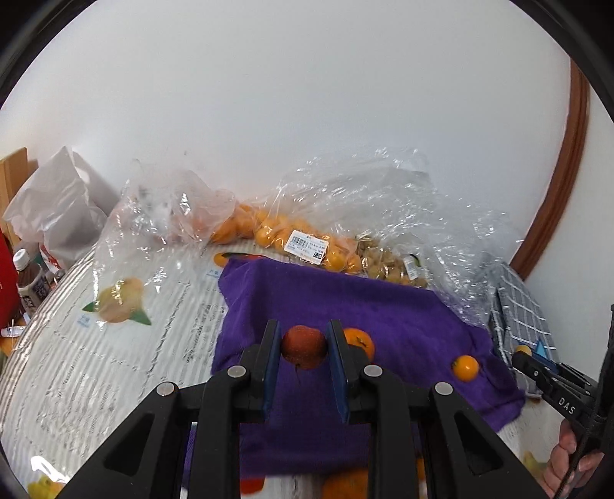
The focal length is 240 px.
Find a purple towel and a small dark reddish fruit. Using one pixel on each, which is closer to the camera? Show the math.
Purple towel: pixel (418, 336), depth ≈ 26.6 cm
Small dark reddish fruit: pixel (303, 345), depth ≈ 10.7 cm
Depths: 10.7 < 26.6
Closer: small dark reddish fruit
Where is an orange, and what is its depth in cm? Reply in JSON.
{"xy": [465, 368], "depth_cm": 20.7}
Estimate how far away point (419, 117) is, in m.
0.317
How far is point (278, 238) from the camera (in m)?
0.348
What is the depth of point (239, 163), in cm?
36.8
